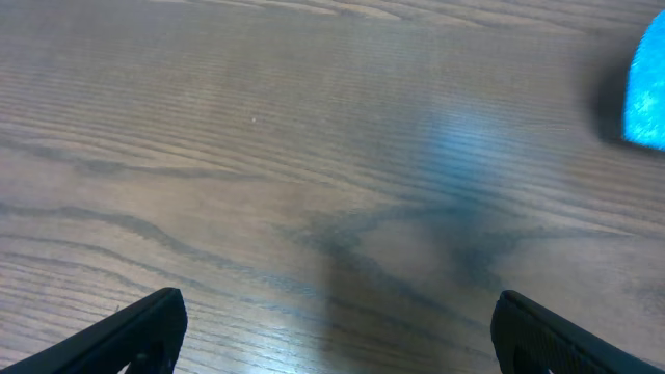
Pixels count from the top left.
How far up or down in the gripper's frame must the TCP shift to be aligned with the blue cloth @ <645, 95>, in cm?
up 3.3

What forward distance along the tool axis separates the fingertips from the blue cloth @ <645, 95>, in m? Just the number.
0.140

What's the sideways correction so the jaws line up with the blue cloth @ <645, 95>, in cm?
right 19.2

